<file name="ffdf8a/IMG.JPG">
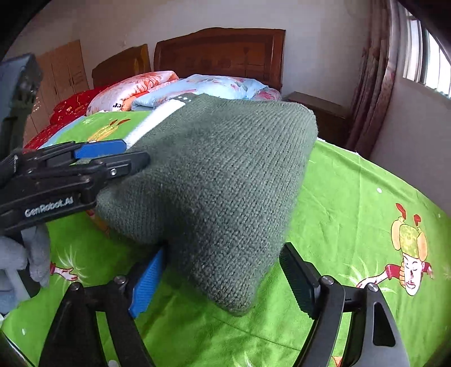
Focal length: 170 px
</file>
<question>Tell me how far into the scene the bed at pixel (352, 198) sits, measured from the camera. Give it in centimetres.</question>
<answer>About 17.3 cm.</answer>
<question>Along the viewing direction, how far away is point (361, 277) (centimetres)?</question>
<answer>About 11.0 cm.</answer>
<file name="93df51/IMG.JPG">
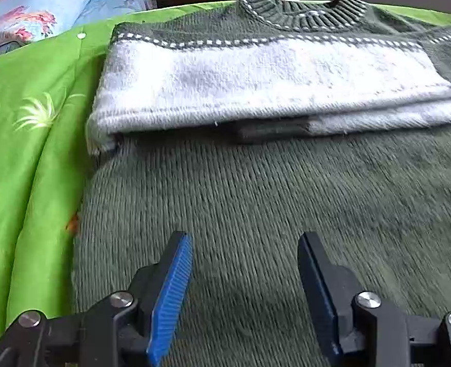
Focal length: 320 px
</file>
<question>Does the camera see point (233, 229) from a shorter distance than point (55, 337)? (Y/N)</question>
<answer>N.</answer>
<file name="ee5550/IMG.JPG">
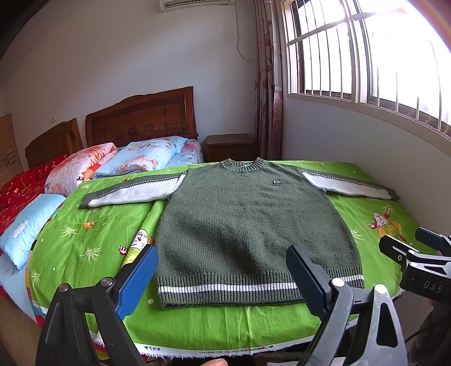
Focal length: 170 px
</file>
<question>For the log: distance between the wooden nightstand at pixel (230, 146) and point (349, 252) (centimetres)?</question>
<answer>About 156.8 cm.</answer>
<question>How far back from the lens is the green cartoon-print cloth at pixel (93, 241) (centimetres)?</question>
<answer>About 32.7 cm.</answer>
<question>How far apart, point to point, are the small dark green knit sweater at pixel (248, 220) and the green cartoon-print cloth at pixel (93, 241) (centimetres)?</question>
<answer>About 37.7 cm.</answer>
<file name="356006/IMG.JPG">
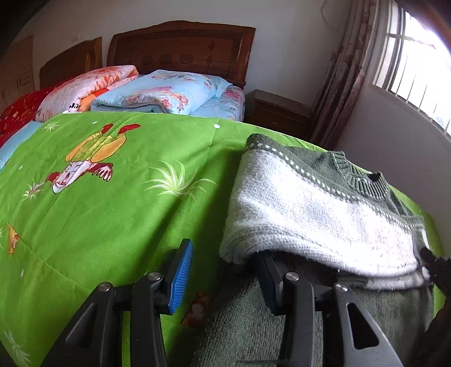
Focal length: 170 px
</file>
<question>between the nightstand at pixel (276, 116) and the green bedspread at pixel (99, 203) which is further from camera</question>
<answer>The nightstand.</answer>
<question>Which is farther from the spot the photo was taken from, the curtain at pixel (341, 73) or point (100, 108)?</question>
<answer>The curtain at pixel (341, 73).</answer>
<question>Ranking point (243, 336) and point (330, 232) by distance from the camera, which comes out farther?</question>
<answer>Point (330, 232).</answer>
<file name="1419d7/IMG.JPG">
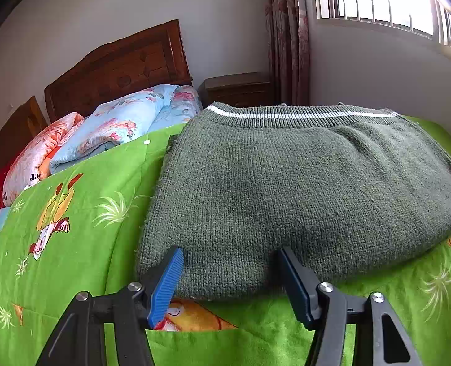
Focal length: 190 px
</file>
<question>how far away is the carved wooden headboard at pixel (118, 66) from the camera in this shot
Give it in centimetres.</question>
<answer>About 118.2 cm.</answer>
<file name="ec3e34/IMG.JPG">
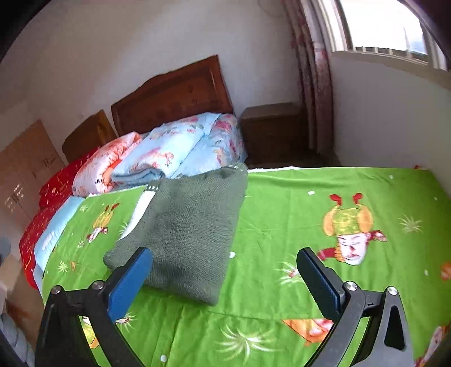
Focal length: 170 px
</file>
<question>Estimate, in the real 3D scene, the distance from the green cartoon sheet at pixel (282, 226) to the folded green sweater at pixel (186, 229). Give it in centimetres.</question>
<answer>About 15.5 cm.</answer>
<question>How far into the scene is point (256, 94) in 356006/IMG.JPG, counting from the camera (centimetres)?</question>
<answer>About 124.0 cm.</answer>
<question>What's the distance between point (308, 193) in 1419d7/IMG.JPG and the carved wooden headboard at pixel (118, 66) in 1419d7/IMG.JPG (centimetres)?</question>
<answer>About 172.9 cm.</answer>
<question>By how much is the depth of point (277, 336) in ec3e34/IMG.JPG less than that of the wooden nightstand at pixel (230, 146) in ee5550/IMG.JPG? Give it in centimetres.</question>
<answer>153.9 cm.</answer>
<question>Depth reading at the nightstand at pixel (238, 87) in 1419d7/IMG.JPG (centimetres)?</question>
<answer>About 125.2 cm.</answer>
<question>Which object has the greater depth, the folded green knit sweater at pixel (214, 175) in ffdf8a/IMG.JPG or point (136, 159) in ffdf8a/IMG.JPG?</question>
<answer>Point (136, 159) in ffdf8a/IMG.JPG.</answer>
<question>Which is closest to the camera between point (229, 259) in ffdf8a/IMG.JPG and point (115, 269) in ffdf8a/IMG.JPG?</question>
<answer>Point (229, 259) in ffdf8a/IMG.JPG.</answer>
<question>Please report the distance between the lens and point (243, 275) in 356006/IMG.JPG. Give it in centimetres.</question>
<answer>About 11.1 cm.</answer>
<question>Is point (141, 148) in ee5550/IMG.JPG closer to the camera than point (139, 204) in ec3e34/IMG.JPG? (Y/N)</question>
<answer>N.</answer>
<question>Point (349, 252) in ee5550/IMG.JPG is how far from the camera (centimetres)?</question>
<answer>About 26.0 cm.</answer>
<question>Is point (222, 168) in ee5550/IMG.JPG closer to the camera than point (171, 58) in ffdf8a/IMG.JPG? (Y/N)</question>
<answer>Y.</answer>
